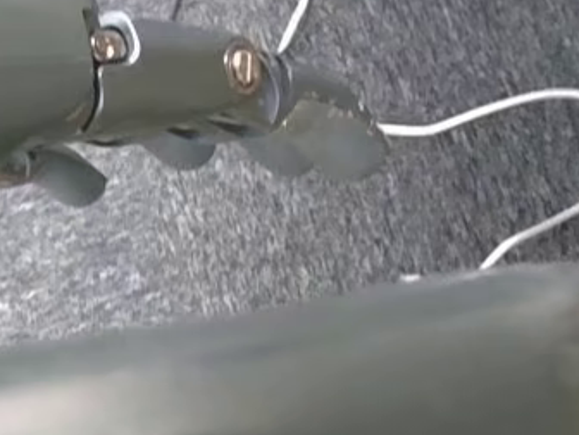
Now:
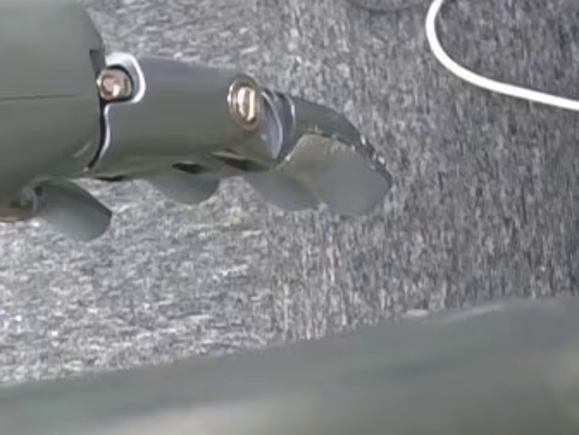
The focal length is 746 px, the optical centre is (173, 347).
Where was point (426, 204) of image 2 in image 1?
[304, 240]
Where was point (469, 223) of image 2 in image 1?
[345, 249]
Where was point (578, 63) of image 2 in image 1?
[407, 94]
